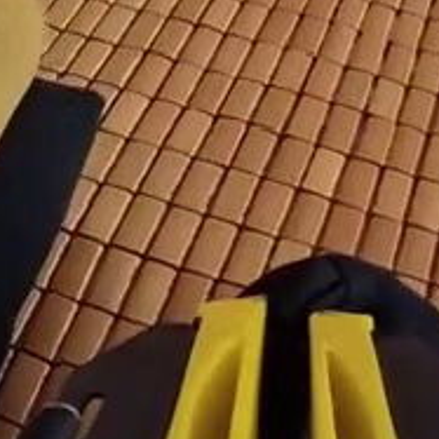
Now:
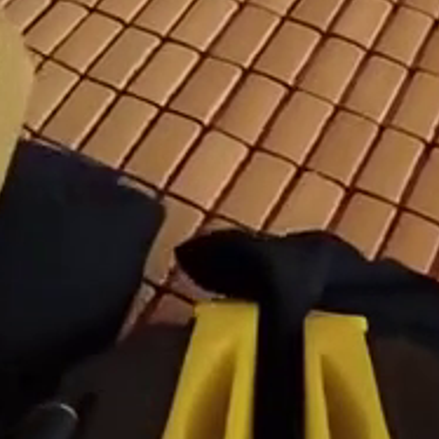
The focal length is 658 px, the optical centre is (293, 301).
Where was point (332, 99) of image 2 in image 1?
[201, 66]
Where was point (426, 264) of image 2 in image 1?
[267, 155]
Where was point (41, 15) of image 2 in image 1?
hidden
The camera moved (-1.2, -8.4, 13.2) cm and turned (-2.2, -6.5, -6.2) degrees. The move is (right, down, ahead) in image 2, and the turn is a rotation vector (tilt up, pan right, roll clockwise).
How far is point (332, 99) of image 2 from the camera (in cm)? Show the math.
In image 1: (201, 66)
Lens distortion: too large to triangulate
Depth by eye ≈ 26.5 cm
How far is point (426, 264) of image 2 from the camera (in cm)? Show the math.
In image 1: (267, 155)
Lens distortion: small
Corrected for the turn = (267, 155) rotated by (2.2, 6.5, 6.2) degrees = (359, 130)
Shift in y = 130 − 264 = -134 px
Pixels from centre = 130 − 301 = -171 px
Depth = (focal length × move down − pixels from centre × move ahead) ÷ shift = (658 × (-8.4) − (-171) × 13.2) ÷ (-134) = (-5527.2 − (-2257.2)) ÷ (-134) = -3270 ÷ (-134) = 24.4 cm
